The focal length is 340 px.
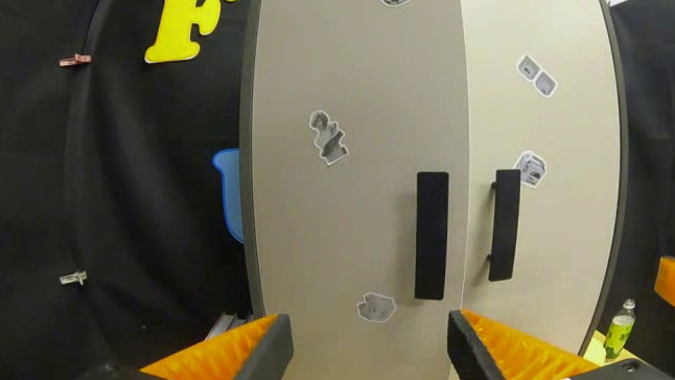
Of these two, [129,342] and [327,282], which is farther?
[129,342]

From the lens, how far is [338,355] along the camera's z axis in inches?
15.60

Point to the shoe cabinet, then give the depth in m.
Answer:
(601, 94), 0.319 m

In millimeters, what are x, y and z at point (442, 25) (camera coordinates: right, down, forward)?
(109, -197, 301)

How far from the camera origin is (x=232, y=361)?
10.6 cm

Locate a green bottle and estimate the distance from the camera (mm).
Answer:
(618, 329), 524 mm

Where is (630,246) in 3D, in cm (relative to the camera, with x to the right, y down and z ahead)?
(96.5, 25.1, 78.6)

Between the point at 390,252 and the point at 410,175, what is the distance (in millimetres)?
98

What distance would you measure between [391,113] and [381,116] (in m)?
0.01

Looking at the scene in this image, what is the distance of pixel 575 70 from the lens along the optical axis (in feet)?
1.05

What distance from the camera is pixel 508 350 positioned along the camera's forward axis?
10.1 centimetres

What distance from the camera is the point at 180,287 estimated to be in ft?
3.08

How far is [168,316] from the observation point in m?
0.94

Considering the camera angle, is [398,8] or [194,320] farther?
[194,320]

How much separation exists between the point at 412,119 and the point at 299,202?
6.47 inches

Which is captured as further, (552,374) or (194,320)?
(194,320)

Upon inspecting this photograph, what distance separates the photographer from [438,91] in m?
0.32

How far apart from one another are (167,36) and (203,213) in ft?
2.07

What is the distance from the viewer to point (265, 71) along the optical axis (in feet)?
1.25
